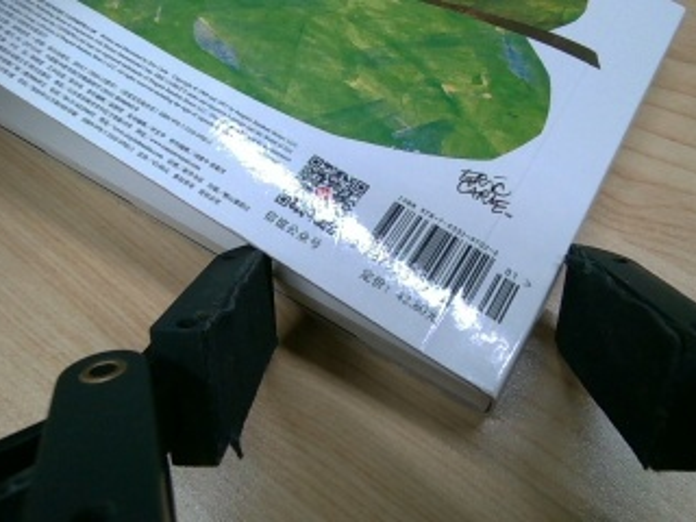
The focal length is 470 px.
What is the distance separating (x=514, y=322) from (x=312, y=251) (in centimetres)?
3.9

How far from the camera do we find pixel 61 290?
0.122m

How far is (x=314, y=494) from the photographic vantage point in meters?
0.093

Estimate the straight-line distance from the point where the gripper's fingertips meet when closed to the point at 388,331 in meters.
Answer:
0.027

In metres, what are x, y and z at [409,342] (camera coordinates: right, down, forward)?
(0.011, 0.015, 0.086)

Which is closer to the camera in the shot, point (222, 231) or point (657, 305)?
point (657, 305)

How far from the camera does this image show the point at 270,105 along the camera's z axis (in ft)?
0.363

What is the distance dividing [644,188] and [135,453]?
5.02 inches

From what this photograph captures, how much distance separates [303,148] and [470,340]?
0.053 metres

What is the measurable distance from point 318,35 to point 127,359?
0.092 meters

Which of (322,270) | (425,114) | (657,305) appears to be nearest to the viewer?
(657,305)

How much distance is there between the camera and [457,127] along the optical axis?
0.348ft

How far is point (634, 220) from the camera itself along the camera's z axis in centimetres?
11.5

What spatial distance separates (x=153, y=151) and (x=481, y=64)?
0.263ft

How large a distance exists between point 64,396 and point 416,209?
2.43 inches

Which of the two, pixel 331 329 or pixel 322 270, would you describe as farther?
pixel 331 329

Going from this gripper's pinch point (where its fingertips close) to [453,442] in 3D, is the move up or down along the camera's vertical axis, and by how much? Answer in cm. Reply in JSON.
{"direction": "down", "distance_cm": 3.1}

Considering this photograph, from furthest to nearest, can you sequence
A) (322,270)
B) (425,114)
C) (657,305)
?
(425,114) > (322,270) > (657,305)

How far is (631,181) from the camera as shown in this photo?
0.120 metres

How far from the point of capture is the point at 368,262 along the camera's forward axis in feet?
0.289

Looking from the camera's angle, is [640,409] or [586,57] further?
[586,57]

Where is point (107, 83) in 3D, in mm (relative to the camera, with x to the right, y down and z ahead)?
(-57, -42, 115)

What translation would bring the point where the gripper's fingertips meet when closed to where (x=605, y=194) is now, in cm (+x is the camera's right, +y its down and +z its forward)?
(5.1, -2.4, 0.8)

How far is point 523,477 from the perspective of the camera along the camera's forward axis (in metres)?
0.091

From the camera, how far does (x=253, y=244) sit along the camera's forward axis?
0.296ft

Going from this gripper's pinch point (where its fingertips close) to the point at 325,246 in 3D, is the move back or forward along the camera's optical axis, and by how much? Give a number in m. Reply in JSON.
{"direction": "back", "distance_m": 0.022}

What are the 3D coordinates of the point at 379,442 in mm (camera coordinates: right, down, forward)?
(7, 37, 97)
